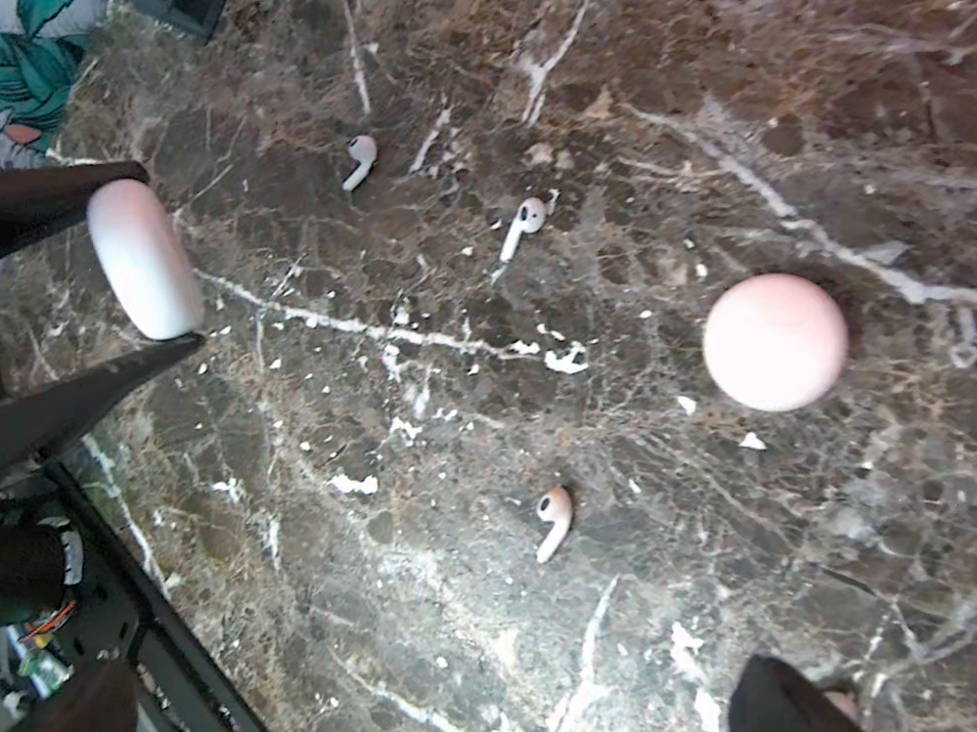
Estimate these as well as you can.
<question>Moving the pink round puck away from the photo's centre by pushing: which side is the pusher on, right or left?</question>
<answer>left</answer>
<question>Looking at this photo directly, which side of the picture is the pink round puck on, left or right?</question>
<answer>right</answer>
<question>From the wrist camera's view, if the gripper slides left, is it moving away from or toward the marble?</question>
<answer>away from</answer>
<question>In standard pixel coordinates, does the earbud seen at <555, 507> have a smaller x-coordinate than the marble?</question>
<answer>yes</answer>
